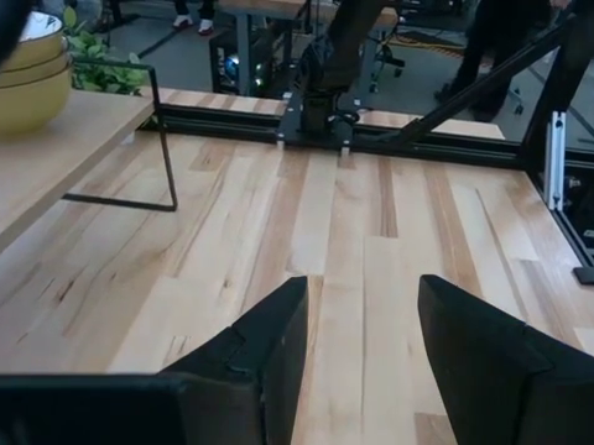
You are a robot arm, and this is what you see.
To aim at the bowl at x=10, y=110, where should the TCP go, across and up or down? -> 25.6 centimeters left, 3.5 centimeters up
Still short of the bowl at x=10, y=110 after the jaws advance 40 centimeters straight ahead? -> nope
